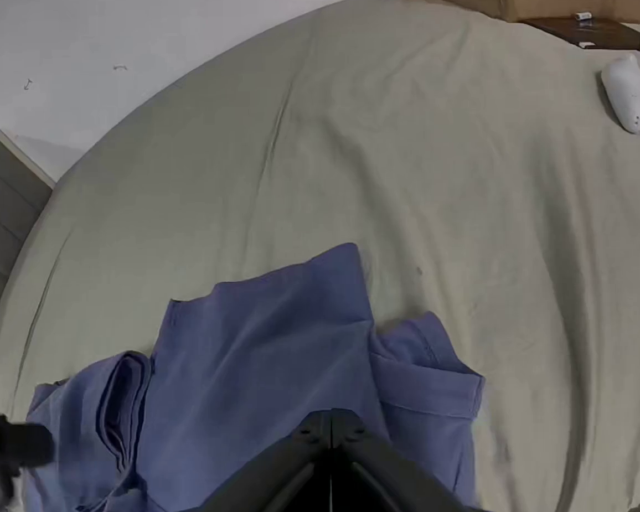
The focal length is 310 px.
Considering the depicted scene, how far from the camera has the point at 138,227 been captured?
37.4 centimetres

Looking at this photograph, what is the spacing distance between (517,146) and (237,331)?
10.52 inches

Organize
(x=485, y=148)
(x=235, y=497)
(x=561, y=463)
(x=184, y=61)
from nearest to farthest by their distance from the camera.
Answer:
(x=235, y=497)
(x=561, y=463)
(x=485, y=148)
(x=184, y=61)

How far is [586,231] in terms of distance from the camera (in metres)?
0.16

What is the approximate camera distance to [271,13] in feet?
2.63

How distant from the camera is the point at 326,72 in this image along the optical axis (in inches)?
16.67

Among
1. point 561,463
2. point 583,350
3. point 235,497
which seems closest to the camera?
point 235,497

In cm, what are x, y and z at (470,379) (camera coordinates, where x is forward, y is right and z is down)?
(13.7, 7.5, 6.1)

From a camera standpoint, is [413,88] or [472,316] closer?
[472,316]

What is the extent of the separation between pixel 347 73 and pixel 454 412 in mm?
426

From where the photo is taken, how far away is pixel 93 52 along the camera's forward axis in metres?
0.74

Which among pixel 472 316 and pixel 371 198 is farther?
pixel 371 198

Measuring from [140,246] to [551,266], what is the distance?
0.41 meters

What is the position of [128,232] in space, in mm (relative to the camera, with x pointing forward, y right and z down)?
(383, -264, -37)

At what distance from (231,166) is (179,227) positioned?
0.09m

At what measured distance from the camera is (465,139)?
247 millimetres

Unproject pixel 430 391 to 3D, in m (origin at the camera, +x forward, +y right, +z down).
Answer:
(0.140, 0.055, 0.067)

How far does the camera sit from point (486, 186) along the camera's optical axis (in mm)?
213

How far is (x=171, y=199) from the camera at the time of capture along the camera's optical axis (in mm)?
375

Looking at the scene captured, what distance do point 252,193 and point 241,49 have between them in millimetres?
722

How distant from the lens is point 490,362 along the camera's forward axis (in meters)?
0.15

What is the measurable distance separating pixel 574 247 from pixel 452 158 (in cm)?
12.2

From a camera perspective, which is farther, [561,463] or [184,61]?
[184,61]
